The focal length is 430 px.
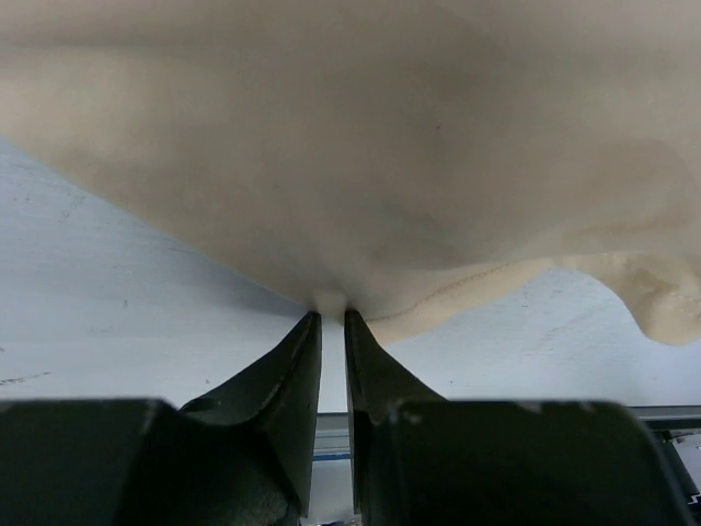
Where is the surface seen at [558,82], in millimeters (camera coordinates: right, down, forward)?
(40, -36, 82)

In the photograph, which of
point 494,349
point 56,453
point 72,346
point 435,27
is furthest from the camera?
point 494,349

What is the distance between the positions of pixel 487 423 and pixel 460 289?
11.7 cm

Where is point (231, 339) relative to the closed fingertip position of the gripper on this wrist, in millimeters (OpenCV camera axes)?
(-36, 8, 1)

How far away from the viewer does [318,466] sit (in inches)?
13.49

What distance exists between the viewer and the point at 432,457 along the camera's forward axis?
0.031 m

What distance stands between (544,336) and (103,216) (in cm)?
17.9

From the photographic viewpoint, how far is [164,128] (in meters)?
0.079

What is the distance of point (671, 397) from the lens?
1.122ft

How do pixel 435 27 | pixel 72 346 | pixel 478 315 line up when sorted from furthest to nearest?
pixel 478 315 > pixel 72 346 > pixel 435 27

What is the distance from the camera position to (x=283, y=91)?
0.076 meters

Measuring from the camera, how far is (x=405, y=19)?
6.9cm

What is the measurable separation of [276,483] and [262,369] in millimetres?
29

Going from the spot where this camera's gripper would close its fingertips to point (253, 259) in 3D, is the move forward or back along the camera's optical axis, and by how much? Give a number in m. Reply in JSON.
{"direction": "back", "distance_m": 0.034}

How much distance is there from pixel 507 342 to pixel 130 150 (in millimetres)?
167

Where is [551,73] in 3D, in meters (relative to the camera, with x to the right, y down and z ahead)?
(0.038, -0.037, 0.080)

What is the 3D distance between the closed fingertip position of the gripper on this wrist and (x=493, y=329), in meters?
0.072

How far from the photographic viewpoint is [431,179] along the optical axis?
0.326 feet

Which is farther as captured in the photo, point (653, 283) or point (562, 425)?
point (653, 283)

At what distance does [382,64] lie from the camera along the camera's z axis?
0.075 meters

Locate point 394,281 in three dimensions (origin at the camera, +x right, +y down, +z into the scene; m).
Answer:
(0.014, 0.004, 0.133)

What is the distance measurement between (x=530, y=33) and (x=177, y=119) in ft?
0.208

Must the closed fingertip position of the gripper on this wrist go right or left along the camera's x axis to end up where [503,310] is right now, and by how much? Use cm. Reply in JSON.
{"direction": "right", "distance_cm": 6.4}

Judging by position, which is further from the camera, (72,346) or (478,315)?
(478,315)

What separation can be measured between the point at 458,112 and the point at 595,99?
0.094 feet

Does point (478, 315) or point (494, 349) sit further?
point (494, 349)

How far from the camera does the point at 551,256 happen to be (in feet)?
0.449
